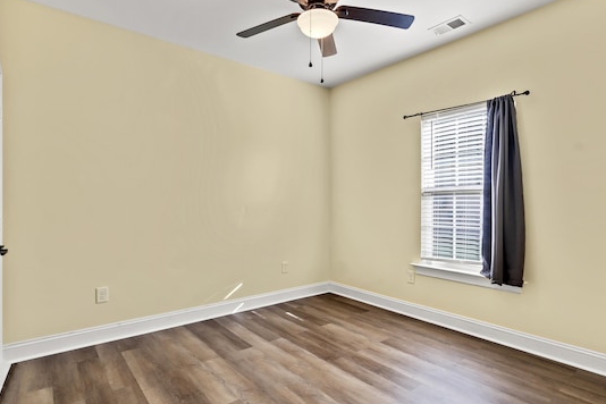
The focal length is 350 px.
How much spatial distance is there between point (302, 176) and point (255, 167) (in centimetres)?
70

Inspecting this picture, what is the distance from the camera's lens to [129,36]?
3.08 metres

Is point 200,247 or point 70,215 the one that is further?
point 200,247

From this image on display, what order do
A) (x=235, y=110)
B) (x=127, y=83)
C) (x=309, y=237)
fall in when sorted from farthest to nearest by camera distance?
1. (x=309, y=237)
2. (x=235, y=110)
3. (x=127, y=83)

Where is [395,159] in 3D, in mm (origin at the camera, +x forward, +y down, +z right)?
(3841, -477, 1034)

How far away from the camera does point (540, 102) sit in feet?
8.88

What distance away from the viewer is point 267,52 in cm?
352

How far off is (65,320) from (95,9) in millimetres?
2497

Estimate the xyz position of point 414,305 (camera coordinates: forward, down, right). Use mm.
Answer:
(3611, 1076, 1163)

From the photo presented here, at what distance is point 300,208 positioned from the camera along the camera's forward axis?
439cm

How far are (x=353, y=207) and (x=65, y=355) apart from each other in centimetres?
316

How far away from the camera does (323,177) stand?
4.65m

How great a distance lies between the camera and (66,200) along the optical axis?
280cm

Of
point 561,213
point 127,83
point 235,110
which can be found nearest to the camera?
point 561,213

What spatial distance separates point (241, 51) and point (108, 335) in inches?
114

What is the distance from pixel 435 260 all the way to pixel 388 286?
67 cm

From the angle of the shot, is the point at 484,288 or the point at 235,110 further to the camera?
the point at 235,110

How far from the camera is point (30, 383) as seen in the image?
2.33 meters

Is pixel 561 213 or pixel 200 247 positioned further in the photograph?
pixel 200 247

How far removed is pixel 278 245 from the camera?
4175mm

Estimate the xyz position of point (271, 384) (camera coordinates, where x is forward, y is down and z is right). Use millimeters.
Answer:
(2329, 1205, -206)

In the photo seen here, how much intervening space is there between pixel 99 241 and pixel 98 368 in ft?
3.27

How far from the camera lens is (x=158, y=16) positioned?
2850mm
